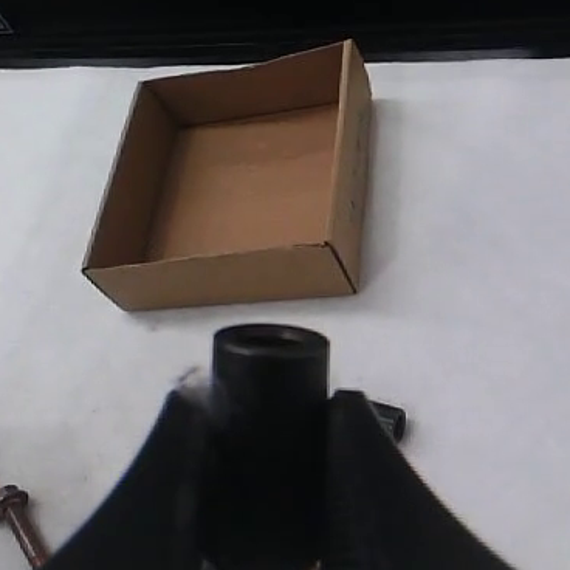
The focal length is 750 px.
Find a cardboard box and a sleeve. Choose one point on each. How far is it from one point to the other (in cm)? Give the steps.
Cardboard box: pixel (225, 276), depth ≈ 40.2 cm
Sleeve: pixel (268, 473), depth ≈ 10.5 cm
Offset in the image plane ≈ 2.6 cm
Depth offset = 40.2 − 10.5 = 29.7 cm
Total distance = √(offset in the image plane² + depth offset²) = √(2.6² + 29.7²) = 29.8 cm
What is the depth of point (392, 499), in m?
0.08
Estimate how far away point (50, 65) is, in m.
0.64
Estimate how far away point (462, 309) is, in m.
0.38
